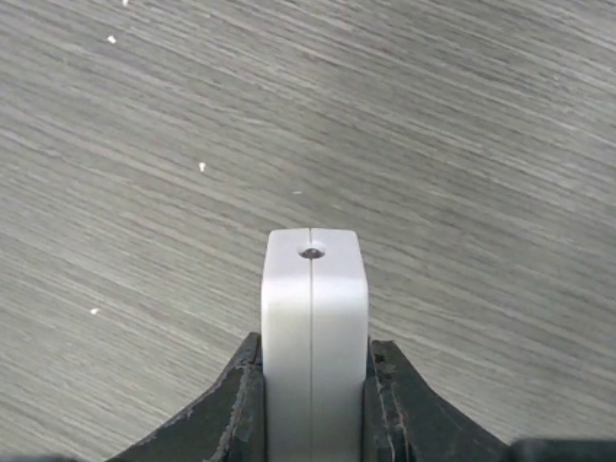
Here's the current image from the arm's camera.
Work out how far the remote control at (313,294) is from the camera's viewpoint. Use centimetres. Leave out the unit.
11.4

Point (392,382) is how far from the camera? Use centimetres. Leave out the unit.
11.6

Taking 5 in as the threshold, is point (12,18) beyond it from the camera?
yep

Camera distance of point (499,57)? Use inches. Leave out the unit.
8.1

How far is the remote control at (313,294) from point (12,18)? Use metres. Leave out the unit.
0.191

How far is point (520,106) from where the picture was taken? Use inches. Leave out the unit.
8.1

